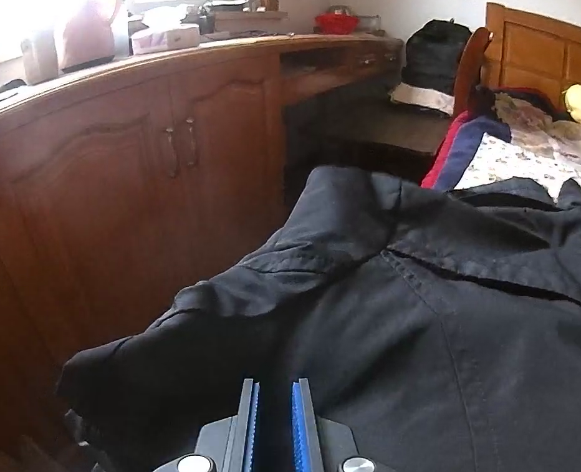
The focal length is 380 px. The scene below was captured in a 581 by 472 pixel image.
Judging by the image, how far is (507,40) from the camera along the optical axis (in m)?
1.52

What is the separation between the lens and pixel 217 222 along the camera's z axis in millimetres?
908

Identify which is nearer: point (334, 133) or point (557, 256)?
point (557, 256)

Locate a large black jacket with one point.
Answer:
(434, 327)

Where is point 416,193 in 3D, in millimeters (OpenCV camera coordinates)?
(81, -29, 238)

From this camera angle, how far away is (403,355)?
12.9 centimetres

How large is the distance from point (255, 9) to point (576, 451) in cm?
178.7

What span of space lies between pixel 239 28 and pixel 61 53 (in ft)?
2.67

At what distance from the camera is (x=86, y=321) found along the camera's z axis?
24.78 inches

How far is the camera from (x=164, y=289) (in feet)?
2.62

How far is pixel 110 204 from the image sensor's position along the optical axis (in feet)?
2.08

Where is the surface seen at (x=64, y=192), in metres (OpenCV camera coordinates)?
(-0.364, -0.083, 0.547)

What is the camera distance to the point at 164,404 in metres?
0.12

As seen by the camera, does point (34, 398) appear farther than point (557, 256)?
Yes

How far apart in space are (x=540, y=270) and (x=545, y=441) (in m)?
0.12

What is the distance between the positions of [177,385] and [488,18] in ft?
6.98

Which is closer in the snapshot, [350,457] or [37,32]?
[350,457]

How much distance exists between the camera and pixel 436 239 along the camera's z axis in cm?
20.9
